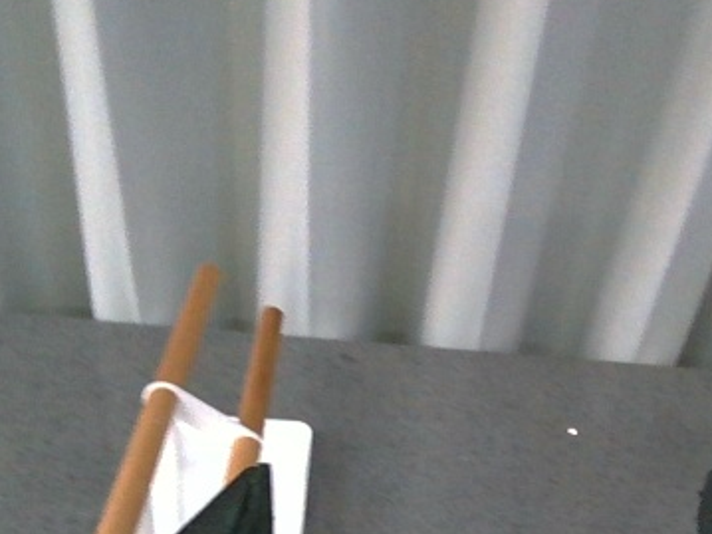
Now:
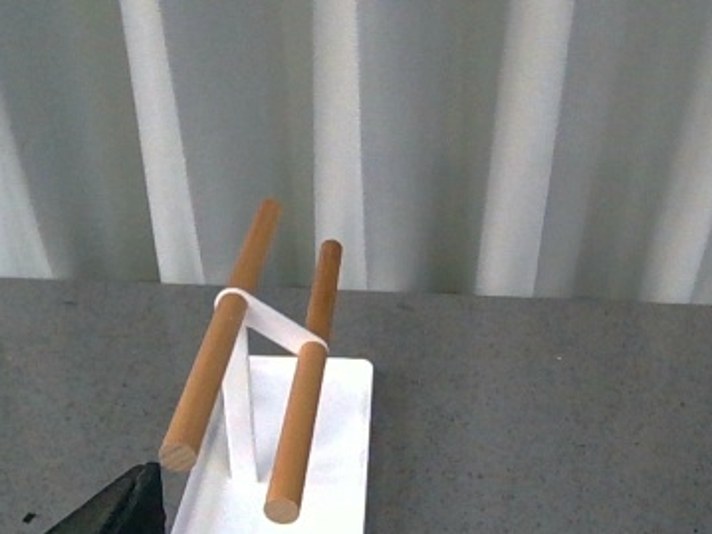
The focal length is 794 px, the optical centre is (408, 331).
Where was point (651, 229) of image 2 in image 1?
[599, 286]
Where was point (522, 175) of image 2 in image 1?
[473, 232]
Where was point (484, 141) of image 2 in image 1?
[436, 194]
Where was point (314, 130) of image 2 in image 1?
[260, 173]
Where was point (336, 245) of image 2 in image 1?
[276, 312]
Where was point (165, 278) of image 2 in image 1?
[98, 316]
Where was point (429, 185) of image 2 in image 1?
[377, 234]
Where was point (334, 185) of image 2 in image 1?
[279, 230]
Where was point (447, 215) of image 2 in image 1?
[394, 262]
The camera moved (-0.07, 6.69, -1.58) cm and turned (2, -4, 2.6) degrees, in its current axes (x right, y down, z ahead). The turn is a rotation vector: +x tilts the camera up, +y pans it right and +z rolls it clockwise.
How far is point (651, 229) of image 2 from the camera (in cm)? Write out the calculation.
In image 1: (599, 286)
Lens distortion: small
With the camera's turn undone = (599, 286) rotated by (-2, 4, -2.6) degrees = (657, 303)
Disparity in y = 303 − 229 = 74 px
Pixels from centre = 303 − 331 = -28 px
Depth = (focal length × move down − pixels from centre × move ahead) / disparity = (794 × 6.69 − (-28) × (-1.58)) / 74 = (5311.86 − 44.24) / 74 = 5267.62 / 74 = 71.2 cm
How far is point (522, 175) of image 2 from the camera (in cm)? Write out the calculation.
In image 1: (473, 232)
Lens distortion: small
With the camera's turn undone = (473, 232) rotated by (-2, 4, -2.6) degrees = (525, 255)
Disparity in y = 255 − 175 = 80 px
Pixels from centre = 255 − 331 = -76 px
Depth = (focal length × move down − pixels from centre × move ahead) / disparity = (794 × 6.69 − (-76) × (-1.58)) / 80 = (5311.86 − 120.08) / 80 = 5191.78 / 80 = 64.9 cm
